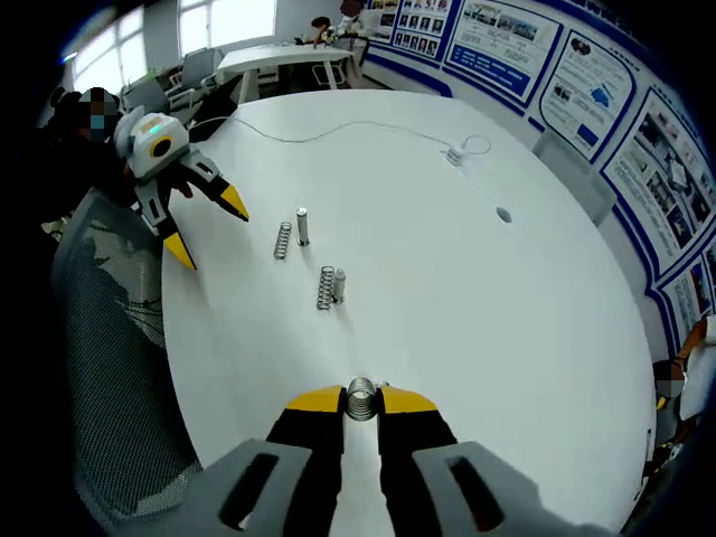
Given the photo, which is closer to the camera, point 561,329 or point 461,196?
point 561,329

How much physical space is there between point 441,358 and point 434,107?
851mm

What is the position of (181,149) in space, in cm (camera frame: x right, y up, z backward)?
(-20.6, 14.5, -18.0)

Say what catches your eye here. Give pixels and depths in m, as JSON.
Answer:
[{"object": "spring", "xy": [360, 399], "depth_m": 0.105}]

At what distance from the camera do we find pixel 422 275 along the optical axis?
304mm

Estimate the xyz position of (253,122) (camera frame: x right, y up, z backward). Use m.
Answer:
(-0.282, 0.399, -0.468)

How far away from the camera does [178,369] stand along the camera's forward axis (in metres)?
0.197

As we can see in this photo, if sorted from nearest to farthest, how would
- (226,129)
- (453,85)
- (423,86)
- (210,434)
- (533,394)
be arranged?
(210,434)
(533,394)
(226,129)
(453,85)
(423,86)

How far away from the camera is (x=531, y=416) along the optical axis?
0.728ft

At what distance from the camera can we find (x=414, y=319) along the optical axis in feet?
0.896

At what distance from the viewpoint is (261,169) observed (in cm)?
36.9

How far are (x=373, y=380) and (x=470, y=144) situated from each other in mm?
656

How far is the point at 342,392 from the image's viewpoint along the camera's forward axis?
100 mm

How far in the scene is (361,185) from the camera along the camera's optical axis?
1.231 ft

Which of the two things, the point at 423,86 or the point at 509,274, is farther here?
the point at 423,86

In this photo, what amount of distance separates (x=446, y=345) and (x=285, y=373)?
0.186 m

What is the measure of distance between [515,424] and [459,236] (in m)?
0.296

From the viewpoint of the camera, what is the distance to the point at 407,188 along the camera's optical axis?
0.390 metres
